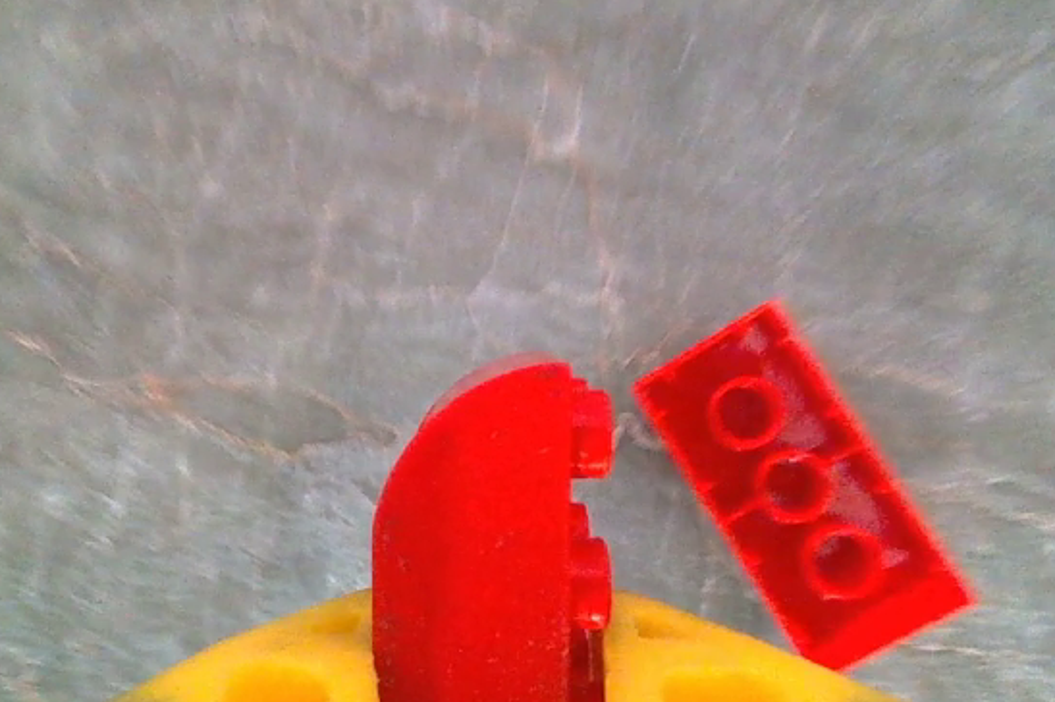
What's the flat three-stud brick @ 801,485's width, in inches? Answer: 1.2 inches
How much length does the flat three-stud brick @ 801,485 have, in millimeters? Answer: 64 millimeters
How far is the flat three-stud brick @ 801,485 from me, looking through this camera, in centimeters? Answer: 14.2 centimeters
